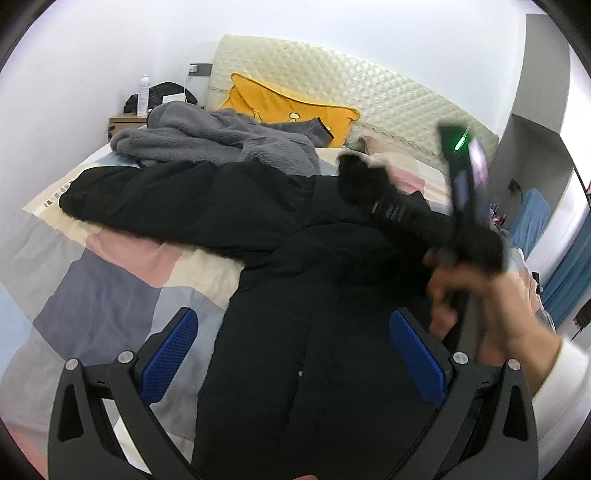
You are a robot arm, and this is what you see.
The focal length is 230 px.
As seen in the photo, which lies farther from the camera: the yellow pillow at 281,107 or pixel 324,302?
yellow pillow at 281,107
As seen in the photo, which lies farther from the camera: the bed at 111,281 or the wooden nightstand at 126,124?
wooden nightstand
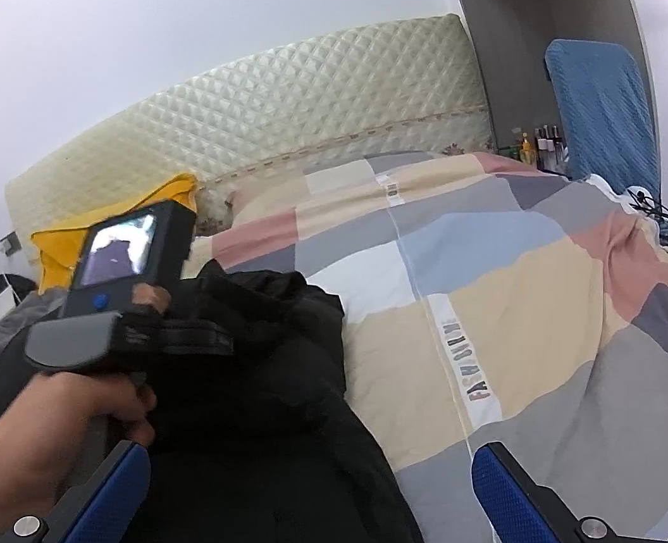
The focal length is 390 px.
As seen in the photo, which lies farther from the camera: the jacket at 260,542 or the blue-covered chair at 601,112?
blue-covered chair
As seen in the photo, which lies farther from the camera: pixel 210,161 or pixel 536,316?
pixel 210,161
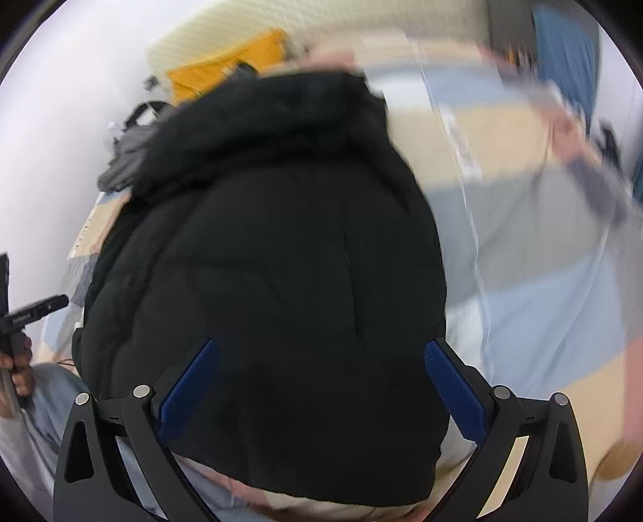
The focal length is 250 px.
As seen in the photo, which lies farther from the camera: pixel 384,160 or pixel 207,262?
pixel 384,160
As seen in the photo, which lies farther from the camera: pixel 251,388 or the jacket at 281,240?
jacket at 281,240
